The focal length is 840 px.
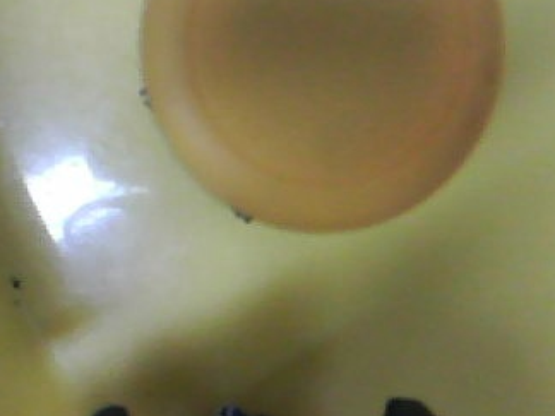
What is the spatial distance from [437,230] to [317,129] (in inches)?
3.34

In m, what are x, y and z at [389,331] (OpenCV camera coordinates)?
(0.023, 0.025, 0.170)

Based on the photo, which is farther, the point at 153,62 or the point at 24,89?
the point at 24,89

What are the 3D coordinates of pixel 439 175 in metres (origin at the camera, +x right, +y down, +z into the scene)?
(0.018, -0.003, 0.092)

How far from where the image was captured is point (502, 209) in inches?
6.75

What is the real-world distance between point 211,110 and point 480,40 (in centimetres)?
3.0

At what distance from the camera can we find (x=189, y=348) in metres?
0.167

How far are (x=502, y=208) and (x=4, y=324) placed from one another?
0.100 meters

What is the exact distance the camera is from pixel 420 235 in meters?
0.170

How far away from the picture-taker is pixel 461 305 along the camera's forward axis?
0.171m

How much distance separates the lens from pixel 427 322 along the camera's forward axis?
171 mm

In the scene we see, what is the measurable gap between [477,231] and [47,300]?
0.284 ft

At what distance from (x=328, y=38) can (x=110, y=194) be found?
84mm

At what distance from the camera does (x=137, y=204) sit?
0.165 m

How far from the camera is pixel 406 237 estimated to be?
0.170 m

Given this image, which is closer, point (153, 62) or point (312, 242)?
point (153, 62)

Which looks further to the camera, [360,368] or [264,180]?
[360,368]

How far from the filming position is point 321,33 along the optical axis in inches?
3.58

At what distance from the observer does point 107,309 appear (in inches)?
6.48

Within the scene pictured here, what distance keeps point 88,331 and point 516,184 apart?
0.296ft

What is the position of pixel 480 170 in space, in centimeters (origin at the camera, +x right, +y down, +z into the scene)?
(4.1, -0.7, 17.1)
